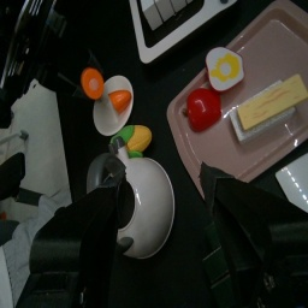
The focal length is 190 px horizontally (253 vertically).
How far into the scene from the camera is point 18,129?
187.7 cm

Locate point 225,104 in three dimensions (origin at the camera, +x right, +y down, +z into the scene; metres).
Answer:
(0.108, -0.057, 0.290)

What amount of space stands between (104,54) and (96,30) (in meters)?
0.07

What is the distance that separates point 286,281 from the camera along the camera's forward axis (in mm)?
66

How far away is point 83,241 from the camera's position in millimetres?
73

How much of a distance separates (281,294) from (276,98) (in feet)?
0.69

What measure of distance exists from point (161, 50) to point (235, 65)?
124 millimetres

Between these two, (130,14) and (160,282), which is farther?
(130,14)

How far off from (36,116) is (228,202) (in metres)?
2.06

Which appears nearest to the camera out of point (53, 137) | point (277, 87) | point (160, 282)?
point (277, 87)

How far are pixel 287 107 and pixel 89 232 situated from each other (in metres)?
0.24

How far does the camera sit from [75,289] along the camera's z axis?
0.07 metres

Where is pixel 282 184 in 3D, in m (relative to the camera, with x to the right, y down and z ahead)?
(0.161, 0.030, 0.237)

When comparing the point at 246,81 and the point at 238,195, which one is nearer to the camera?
the point at 238,195

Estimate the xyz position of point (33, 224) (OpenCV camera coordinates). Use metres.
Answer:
(-0.396, 0.173, 0.608)

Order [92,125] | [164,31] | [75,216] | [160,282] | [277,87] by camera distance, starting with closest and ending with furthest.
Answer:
[75,216], [277,87], [160,282], [164,31], [92,125]

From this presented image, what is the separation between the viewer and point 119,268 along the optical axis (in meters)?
0.32

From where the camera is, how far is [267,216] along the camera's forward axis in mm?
76

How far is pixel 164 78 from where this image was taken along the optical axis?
0.35 metres

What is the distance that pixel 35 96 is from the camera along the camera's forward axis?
1.86m

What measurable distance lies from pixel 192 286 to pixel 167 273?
39mm

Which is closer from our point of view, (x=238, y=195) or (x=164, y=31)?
(x=238, y=195)

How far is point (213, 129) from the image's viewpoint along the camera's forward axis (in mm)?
291
